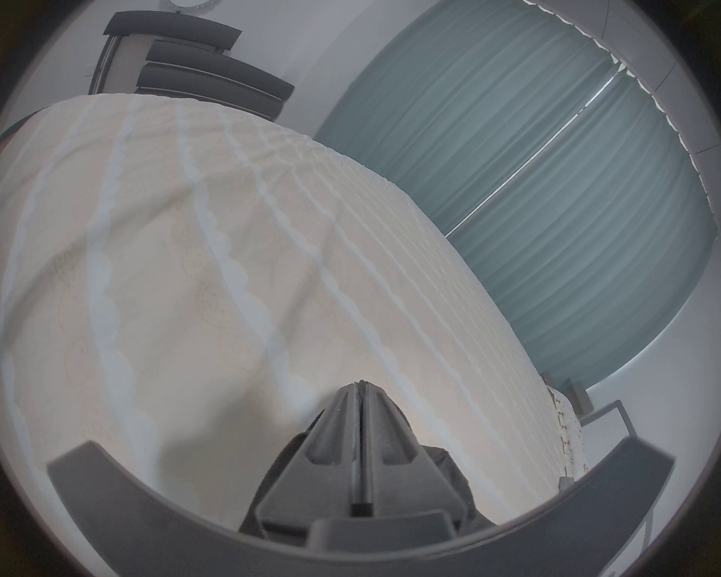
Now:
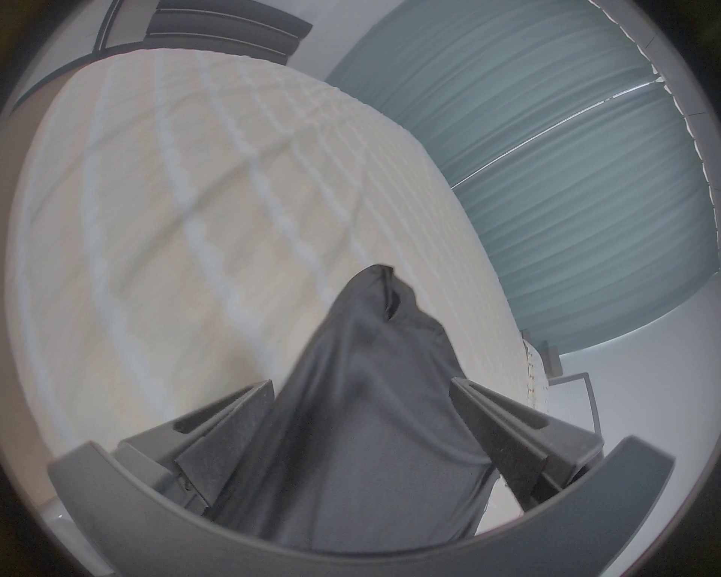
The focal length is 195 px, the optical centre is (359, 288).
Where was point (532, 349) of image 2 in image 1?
[559, 395]
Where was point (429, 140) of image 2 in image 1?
[416, 190]
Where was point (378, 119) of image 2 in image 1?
[359, 169]
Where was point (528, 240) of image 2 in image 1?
[535, 276]
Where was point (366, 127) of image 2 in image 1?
[342, 175]
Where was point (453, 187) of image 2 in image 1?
[447, 235]
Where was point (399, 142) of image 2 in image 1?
[384, 192]
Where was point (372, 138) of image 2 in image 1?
[349, 187]
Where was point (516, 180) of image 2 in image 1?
[511, 216]
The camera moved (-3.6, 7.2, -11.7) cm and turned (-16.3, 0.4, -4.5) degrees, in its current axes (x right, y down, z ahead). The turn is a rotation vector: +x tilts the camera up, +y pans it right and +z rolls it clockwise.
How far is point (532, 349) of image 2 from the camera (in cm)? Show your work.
Same point in image 1: (559, 395)
Lens distortion: too large to triangulate
Depth by eye: about 103.6 cm
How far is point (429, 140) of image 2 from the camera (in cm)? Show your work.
Same point in image 1: (416, 190)
Lens distortion: too large to triangulate
Depth by eye: about 119.6 cm
